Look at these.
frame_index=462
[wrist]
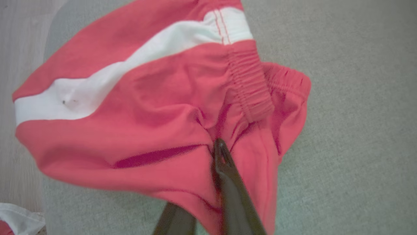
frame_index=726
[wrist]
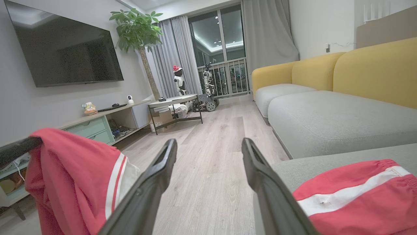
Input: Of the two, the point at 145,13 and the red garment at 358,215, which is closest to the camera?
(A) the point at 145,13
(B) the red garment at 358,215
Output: (B)
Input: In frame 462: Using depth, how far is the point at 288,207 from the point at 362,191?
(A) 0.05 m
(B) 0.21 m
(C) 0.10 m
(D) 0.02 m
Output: (C)
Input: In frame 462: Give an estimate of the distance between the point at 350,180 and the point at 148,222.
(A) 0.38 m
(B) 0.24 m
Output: (B)
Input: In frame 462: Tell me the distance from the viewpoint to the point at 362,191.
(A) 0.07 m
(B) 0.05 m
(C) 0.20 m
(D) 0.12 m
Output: (C)
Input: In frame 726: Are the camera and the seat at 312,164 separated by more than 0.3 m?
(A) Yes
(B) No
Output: (A)
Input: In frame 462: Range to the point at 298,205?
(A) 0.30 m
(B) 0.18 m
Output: (B)
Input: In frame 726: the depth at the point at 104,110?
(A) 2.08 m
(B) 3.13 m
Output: (A)
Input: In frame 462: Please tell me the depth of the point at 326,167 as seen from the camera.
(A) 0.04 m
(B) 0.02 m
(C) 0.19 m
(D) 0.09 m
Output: (C)
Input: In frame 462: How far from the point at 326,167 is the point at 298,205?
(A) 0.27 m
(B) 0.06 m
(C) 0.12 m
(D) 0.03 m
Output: (B)
